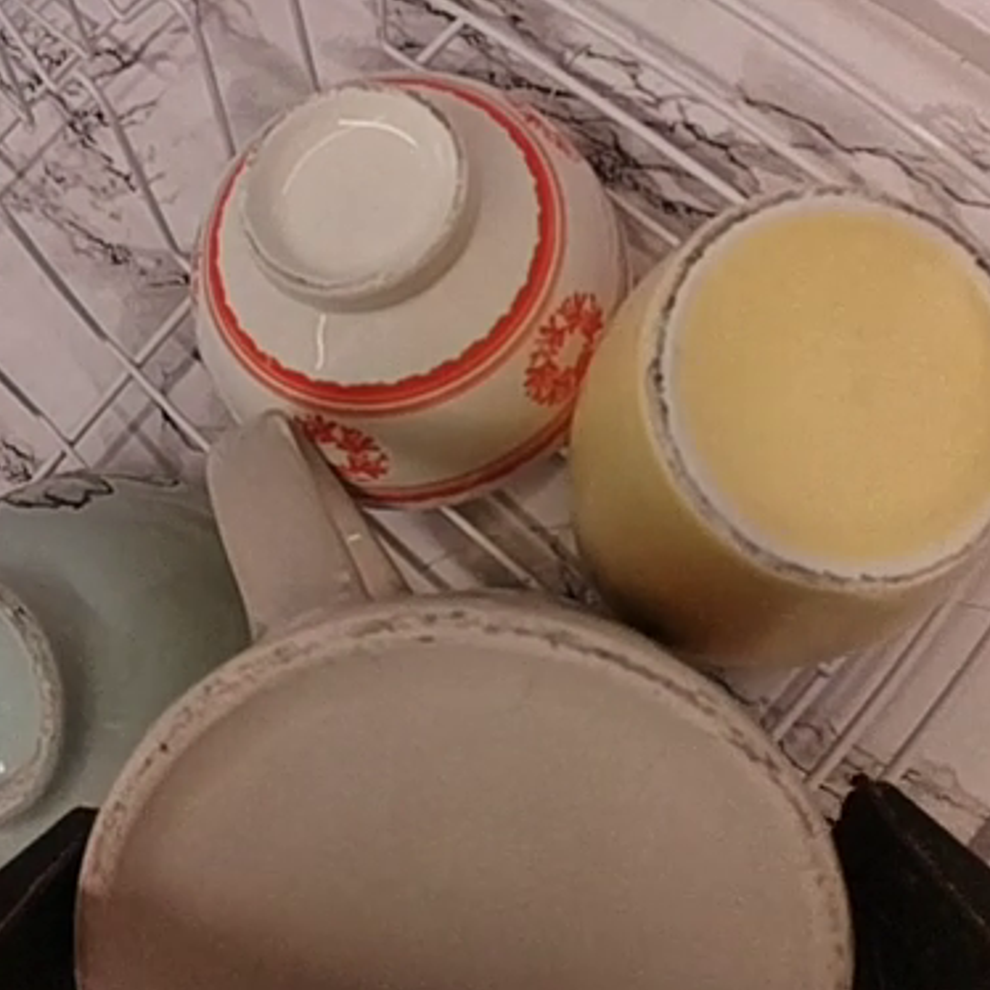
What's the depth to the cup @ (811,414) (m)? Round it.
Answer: ~0.11 metres
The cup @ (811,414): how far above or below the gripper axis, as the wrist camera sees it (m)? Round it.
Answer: up 0.04 metres
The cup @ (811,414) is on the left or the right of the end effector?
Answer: right
